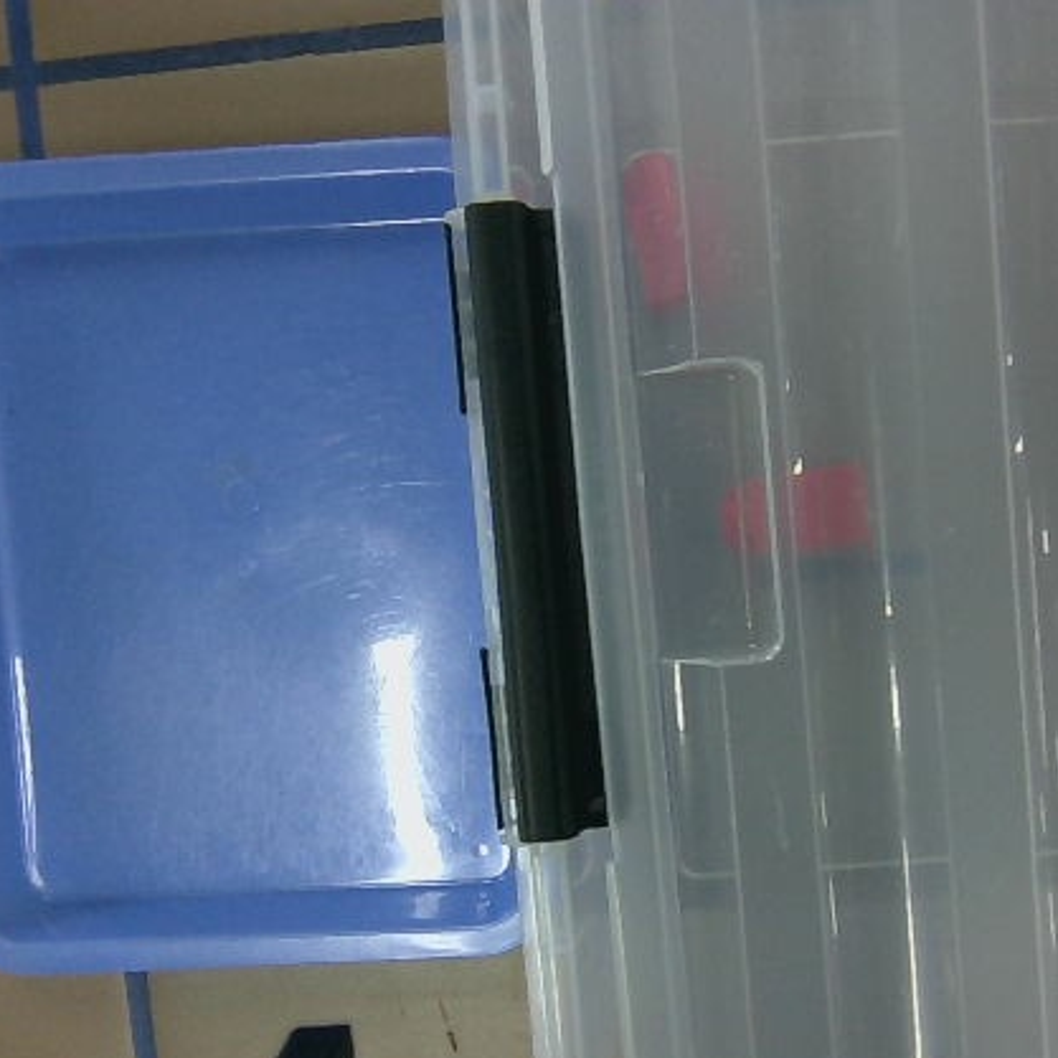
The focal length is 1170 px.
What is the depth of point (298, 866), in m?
0.515
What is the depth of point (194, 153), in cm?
47.5
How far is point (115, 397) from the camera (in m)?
0.503
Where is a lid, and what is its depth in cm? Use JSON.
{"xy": [181, 430], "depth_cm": 50.3}
